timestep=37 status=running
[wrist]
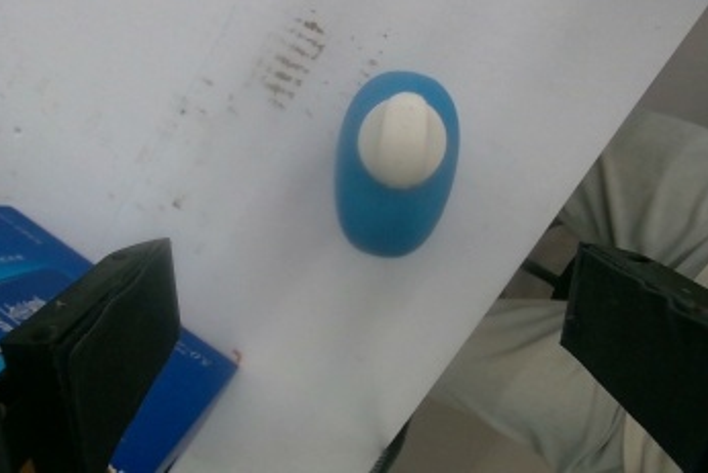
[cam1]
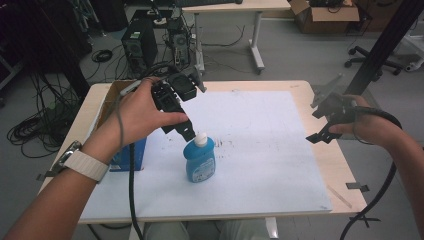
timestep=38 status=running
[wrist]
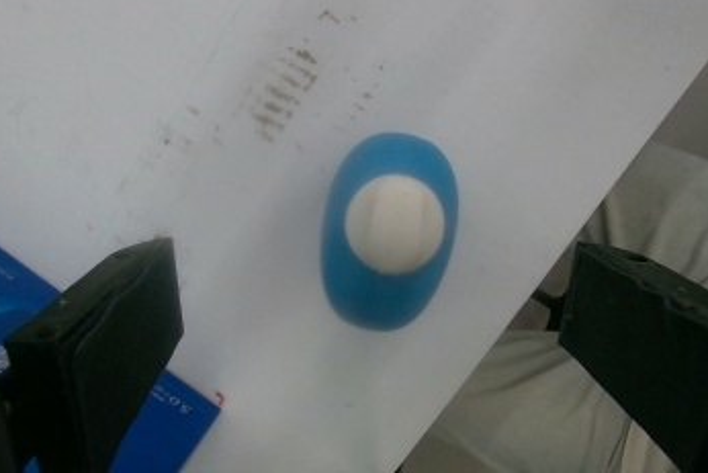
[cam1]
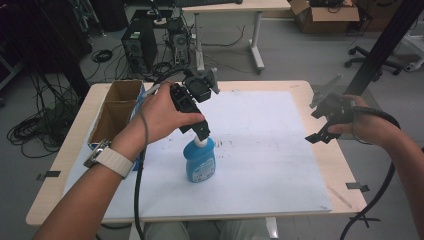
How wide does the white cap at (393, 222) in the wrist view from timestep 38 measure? roughly 31 mm
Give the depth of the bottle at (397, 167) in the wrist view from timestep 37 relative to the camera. roughly 163 mm
